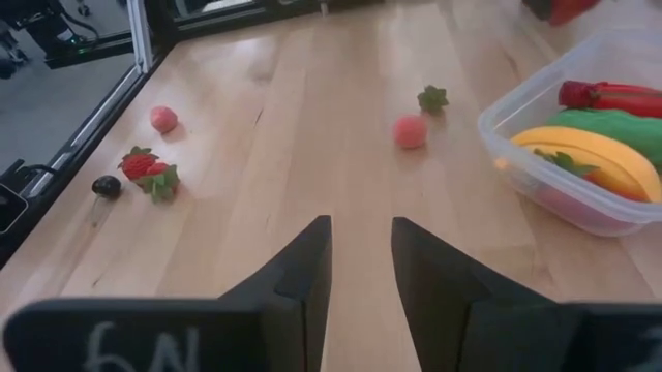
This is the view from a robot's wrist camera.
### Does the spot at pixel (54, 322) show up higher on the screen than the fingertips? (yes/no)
no

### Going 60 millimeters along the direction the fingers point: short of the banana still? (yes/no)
yes

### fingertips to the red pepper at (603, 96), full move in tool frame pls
right: 201 millimeters / up: 31 millimeters / forward: 167 millimeters

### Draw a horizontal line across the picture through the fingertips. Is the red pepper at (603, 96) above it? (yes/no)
yes

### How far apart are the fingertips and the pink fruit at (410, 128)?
209 millimeters

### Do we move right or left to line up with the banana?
right

